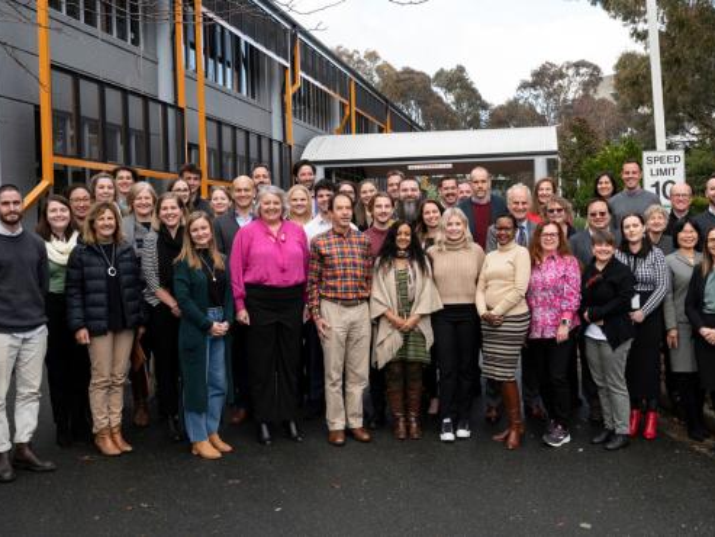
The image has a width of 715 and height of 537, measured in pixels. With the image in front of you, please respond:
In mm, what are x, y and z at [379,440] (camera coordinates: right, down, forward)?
(168, 1340, 6329)

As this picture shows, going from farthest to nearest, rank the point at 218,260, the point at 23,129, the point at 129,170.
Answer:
the point at 23,129
the point at 129,170
the point at 218,260

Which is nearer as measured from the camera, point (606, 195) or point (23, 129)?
point (606, 195)

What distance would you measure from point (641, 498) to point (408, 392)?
6.51 feet

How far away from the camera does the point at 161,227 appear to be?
6.16 metres

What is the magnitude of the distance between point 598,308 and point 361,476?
223cm

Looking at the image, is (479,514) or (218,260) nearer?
(479,514)

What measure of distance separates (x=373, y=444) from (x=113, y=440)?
197cm

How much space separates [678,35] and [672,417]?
2573cm

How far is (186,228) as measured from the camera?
19.5 ft

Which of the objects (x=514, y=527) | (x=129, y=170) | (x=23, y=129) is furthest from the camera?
(x=23, y=129)

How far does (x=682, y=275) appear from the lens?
6.38 metres

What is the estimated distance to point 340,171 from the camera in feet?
105

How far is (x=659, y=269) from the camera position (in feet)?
20.6

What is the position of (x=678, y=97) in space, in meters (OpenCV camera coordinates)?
(12.73, -6.78, 32.89)

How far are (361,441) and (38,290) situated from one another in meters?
2.65

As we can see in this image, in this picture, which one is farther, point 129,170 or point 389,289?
point 129,170

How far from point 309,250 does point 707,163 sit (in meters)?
29.4

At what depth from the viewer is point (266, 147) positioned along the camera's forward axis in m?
27.5

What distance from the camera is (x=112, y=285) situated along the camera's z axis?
230 inches

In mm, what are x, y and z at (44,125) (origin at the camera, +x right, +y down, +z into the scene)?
(-5292, -2415, 13442)

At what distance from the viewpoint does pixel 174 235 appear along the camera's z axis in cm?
612

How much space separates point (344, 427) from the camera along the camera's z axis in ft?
20.9
